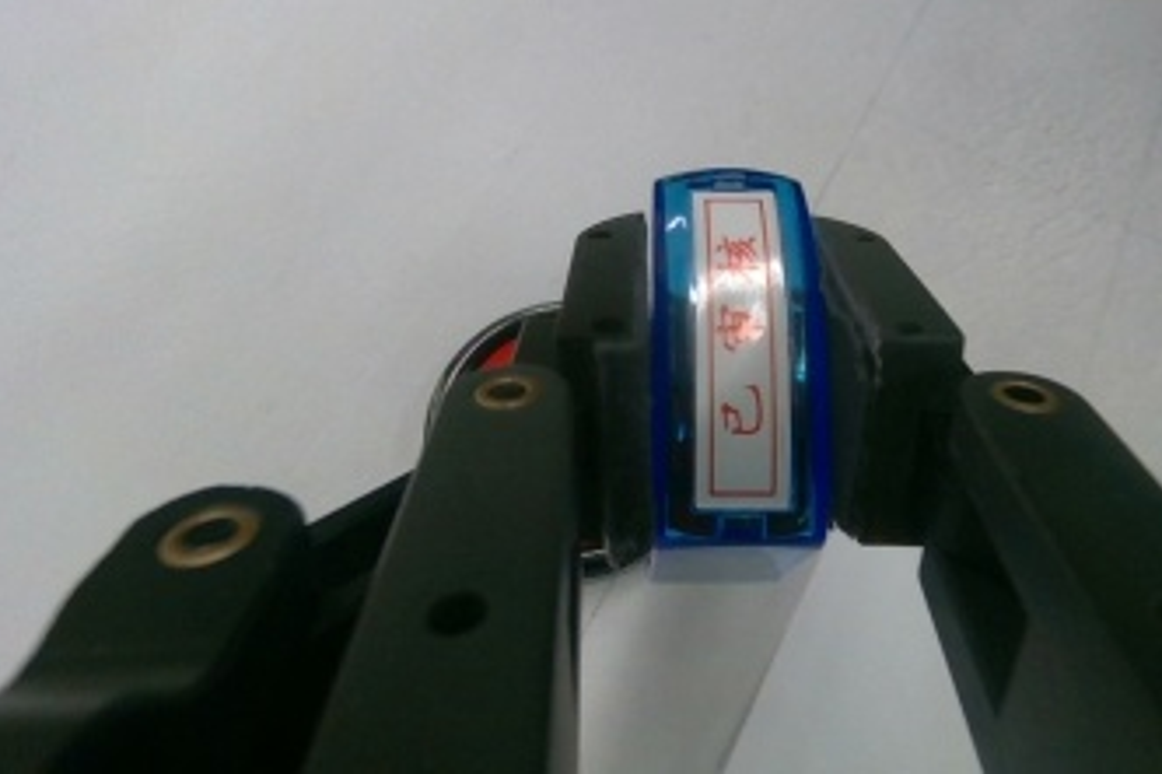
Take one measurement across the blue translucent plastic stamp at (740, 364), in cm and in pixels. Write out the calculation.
Actual size ≈ 5.0 cm
Opposite edges: (740, 173), (740, 541)
Size in the image = 541 − 173 = 368 px
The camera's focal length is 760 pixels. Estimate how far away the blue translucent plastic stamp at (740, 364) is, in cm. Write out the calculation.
Distance = focal length × actual size / size in the image = 760 × 5.0 / 368 = 10.3 cm
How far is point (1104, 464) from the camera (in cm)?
6.8
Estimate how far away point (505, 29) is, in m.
0.250
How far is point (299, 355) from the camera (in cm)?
19.3
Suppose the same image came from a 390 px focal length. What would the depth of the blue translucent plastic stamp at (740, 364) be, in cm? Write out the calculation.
Distance = focal length × actual size / size in the image = 390 × 5.0 / 368 = 5.3 cm
